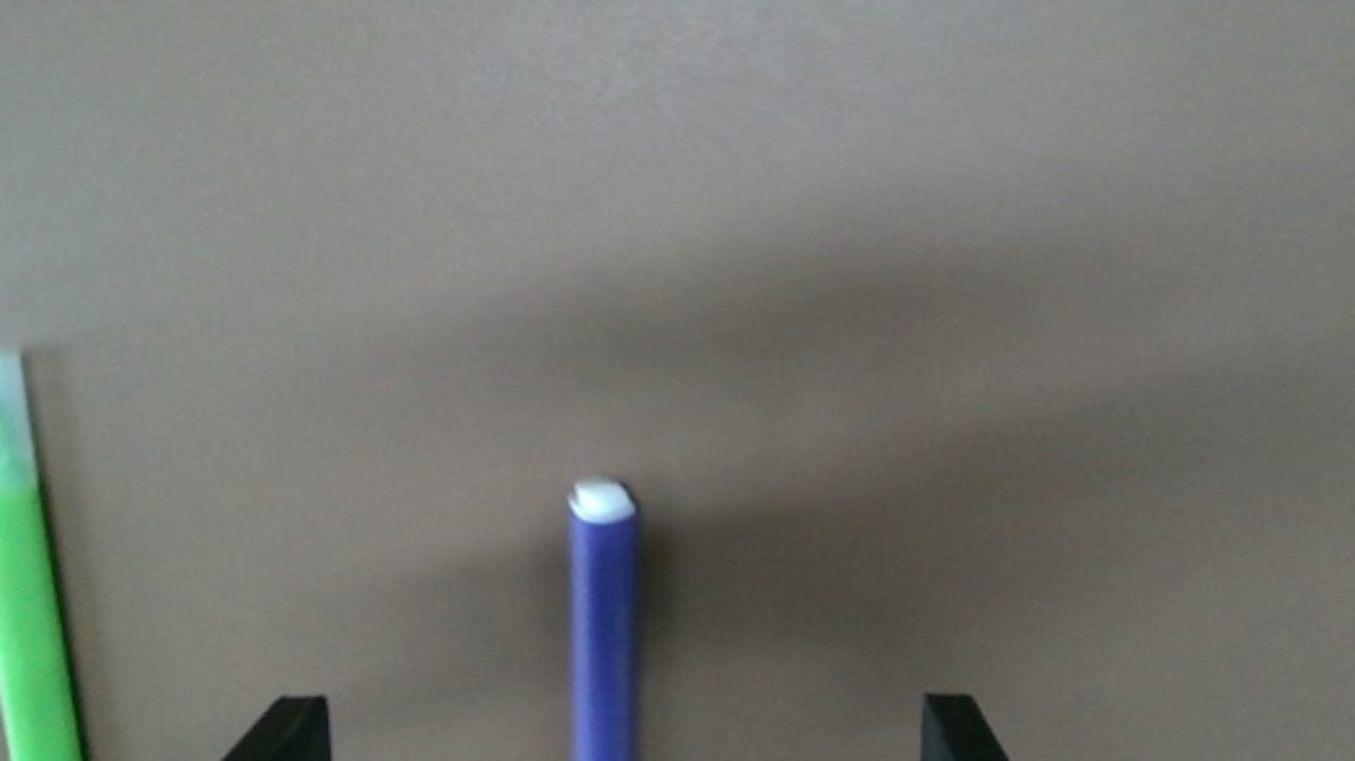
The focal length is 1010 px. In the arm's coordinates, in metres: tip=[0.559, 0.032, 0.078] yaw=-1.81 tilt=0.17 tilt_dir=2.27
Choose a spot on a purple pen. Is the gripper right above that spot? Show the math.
Purple pen: at (598, 503)
Spot straight below the gripper: (683, 512)
Offset right in the image ≈ -0.021 m
Offset up in the image ≈ 0.004 m
Image right, in the arm's axes = (cos(yaw), sin(yaw)) = (cos(-1.81), sin(-1.81)) = (-0.237, -0.972)
Image up, in the arm's axes = (-sin(yaw), cos(yaw)) = (0.972, -0.237)
Move = offset right · image right + offset up · image up = -0.021 · (-0.237, -0.972) + 0.004 · (0.972, -0.237) = (0.009, 0.019) m
New position = tip + move = (0.559, 0.032) + (0.009, 0.019) = (0.568, 0.051) m
Length of the move = √(0.009² + 0.019²) = 0.021 m
Lined up (within 0.02 m)? 0.021 ≥ 0.02, so no
